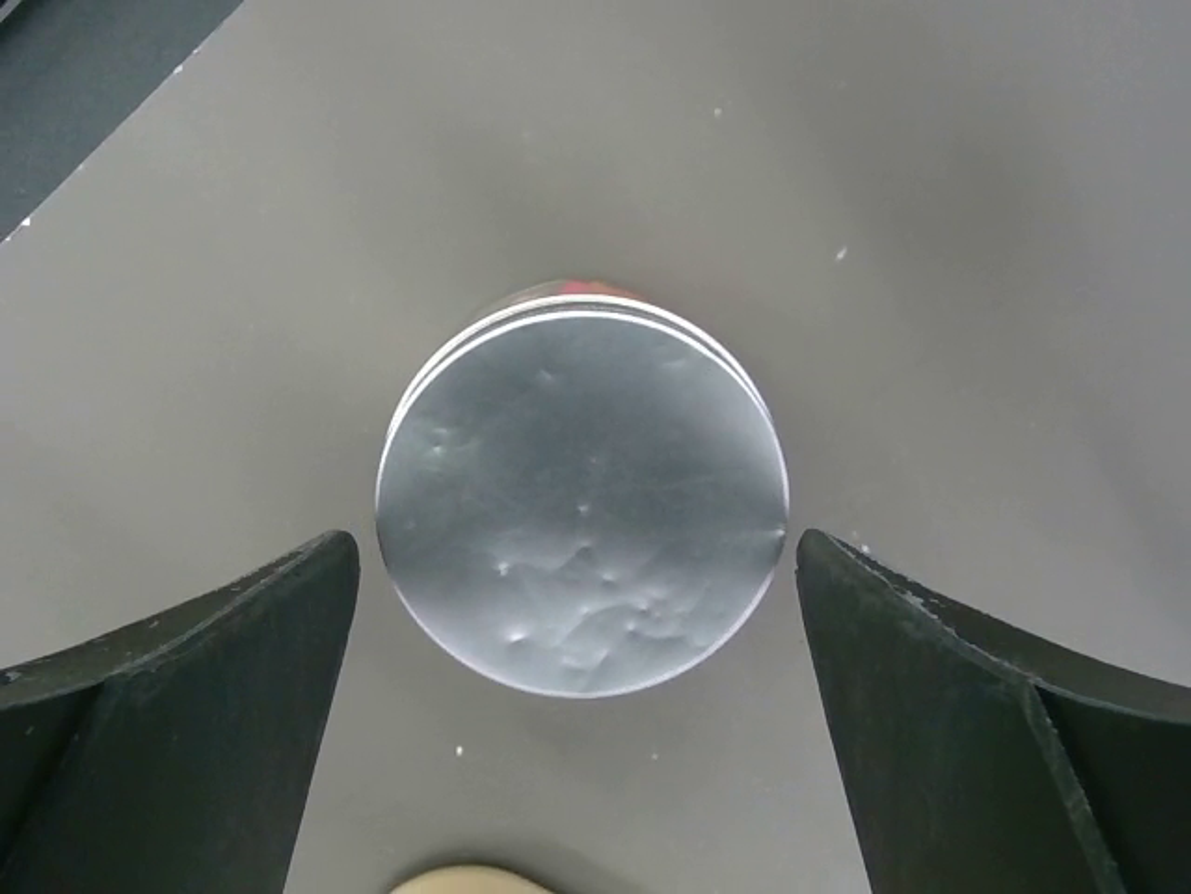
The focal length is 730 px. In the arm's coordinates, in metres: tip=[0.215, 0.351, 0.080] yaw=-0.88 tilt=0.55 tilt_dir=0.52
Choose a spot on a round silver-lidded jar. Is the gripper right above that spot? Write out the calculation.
Round silver-lidded jar: pixel (585, 501)
Going straight down, the gripper lands at: (576, 551)
Offset right in the image ≈ 0.003 m
Offset up in the image ≈ 0.011 m
Image right, in the arm's axes = (cos(yaw), sin(yaw)) = (cos(-0.88), sin(-0.88)) = (0.637, -0.771)
Image up, in the arm's axes = (-sin(yaw), cos(yaw)) = (0.771, 0.637)
Move = offset right × image right + offset up × image up = 0.003 × (0.637, -0.771) + 0.011 × (0.771, 0.637) = (0.010, 0.005) m
Goal = tip + move = (0.215, 0.351) + (0.010, 0.005) = (0.225, 0.356) m
Length of the move = √(0.010² + 0.005²) = 0.011 m
Lined up (within 0.02 m)? 0.011 < 0.02, so yes
